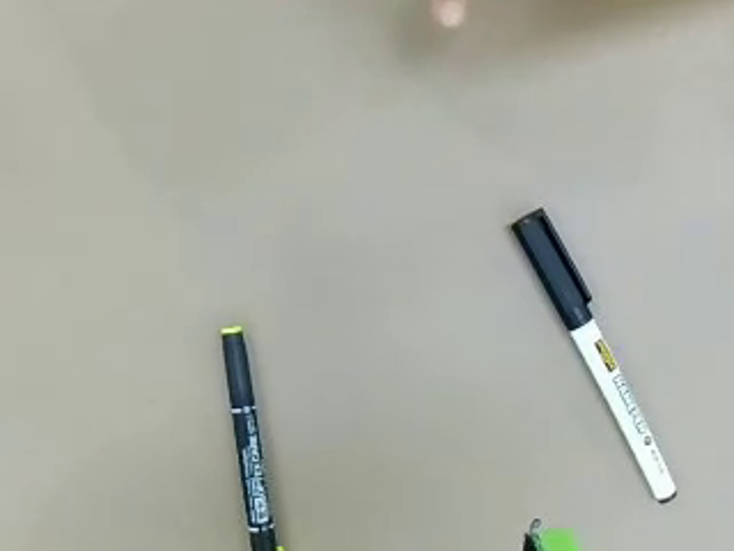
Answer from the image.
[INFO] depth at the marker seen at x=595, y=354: 13.6 inches.
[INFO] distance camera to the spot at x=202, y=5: 13.9 inches.
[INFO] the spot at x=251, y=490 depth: 13.4 inches.
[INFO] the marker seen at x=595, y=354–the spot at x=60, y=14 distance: 11.1 inches.
